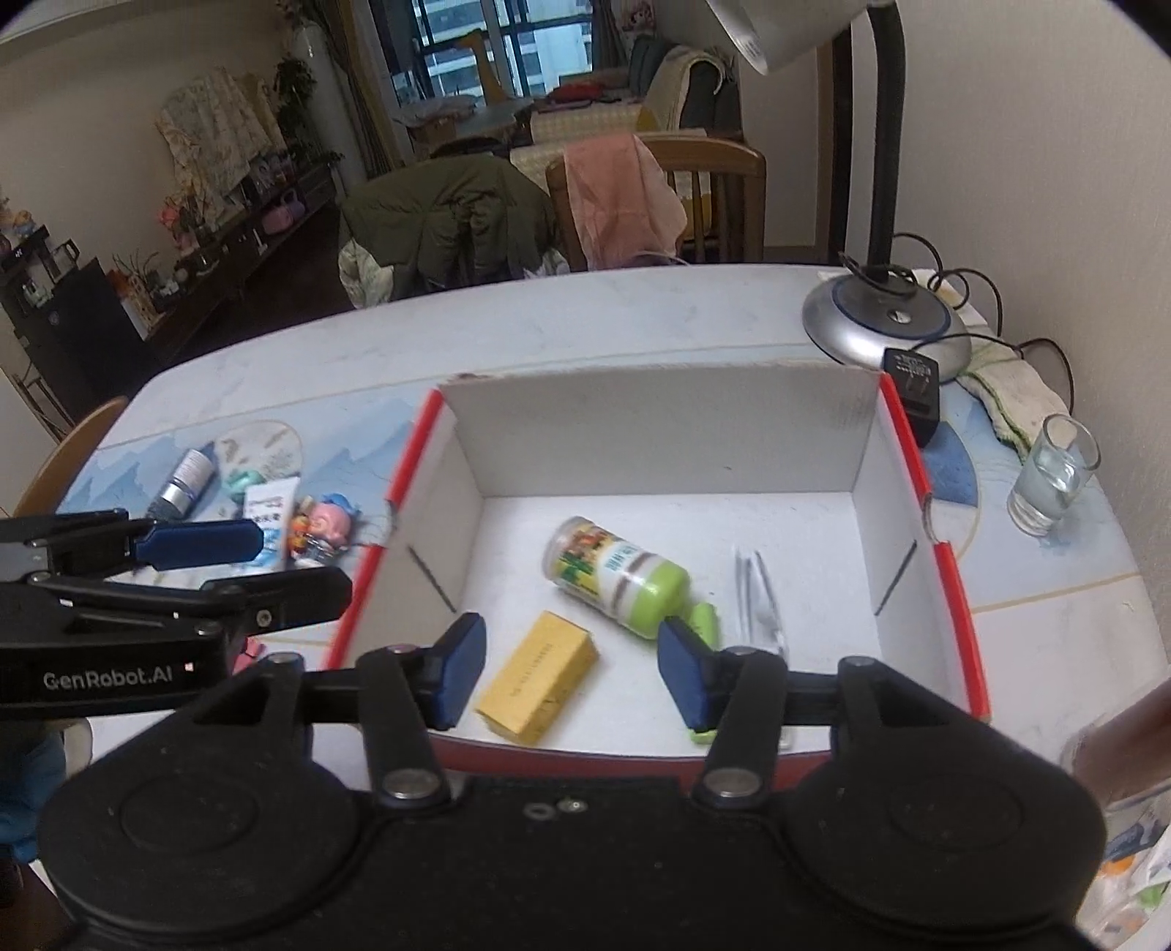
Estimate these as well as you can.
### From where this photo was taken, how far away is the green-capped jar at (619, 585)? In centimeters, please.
29.3 cm.

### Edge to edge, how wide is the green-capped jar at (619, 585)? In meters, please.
0.043 m.

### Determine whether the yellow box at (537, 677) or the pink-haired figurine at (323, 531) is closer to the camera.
The yellow box.

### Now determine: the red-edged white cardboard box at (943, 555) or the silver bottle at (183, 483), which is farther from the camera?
The silver bottle.

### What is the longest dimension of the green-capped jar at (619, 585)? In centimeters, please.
8.9 cm.

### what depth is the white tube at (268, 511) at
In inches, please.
15.6 in.

